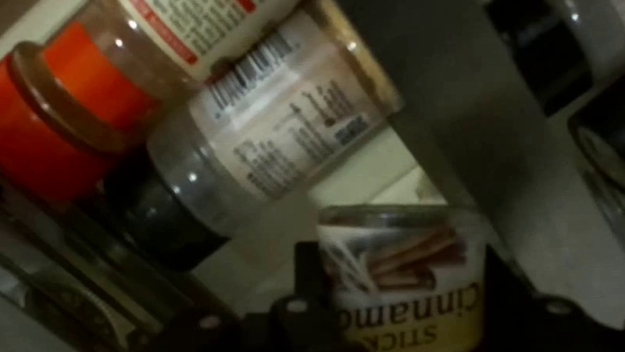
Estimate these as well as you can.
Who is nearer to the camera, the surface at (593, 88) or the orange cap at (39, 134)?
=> the orange cap at (39, 134)
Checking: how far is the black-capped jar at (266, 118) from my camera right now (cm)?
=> about 16.4 centimetres
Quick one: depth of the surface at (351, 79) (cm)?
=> about 16.3 centimetres
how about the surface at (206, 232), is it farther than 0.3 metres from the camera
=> no
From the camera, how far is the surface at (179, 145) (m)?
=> about 0.170 metres
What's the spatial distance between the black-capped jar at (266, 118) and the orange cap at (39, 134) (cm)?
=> about 6.2 centimetres
